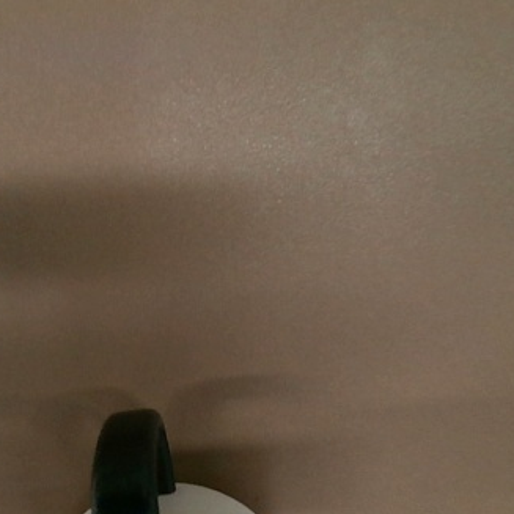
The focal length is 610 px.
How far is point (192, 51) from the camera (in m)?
0.180
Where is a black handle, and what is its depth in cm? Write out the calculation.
Position in the image: (132, 469)
Opposite edges: (91, 508), (157, 508)
Size in pixels = 157 - 91 = 66 px
Physical size ~ 1.5 cm
Depth = focal length * physical size / size in pixels = 610 * 1.5 / 66 = 13.9 cm
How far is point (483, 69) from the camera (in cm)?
18.0
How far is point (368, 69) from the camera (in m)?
0.181
